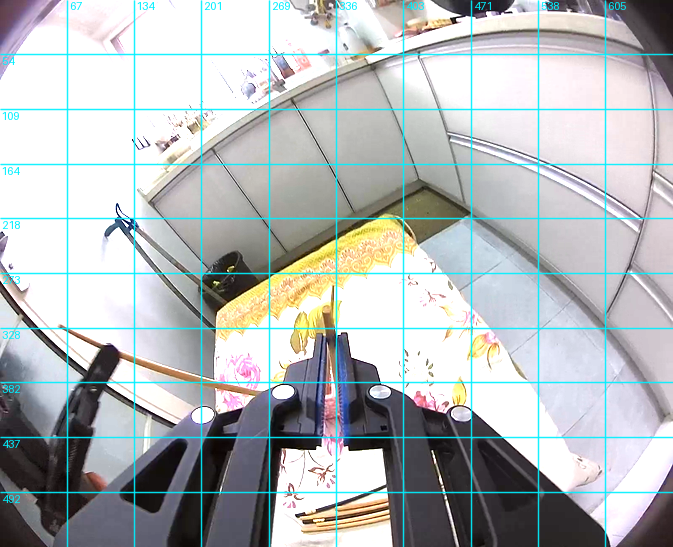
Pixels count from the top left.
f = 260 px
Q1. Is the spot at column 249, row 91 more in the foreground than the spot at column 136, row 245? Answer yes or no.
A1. No.

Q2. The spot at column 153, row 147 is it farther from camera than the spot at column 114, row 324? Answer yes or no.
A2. Yes.

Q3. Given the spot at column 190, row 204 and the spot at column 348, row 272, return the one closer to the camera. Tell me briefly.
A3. I'd say the spot at column 348, row 272.

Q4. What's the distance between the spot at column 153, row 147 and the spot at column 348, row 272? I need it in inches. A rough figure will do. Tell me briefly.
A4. About 59in apart.

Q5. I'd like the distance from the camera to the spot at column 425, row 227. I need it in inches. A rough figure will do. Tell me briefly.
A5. It's about 44in away.

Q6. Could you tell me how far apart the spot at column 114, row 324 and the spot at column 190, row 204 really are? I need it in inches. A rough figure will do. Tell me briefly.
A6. roughly 27in

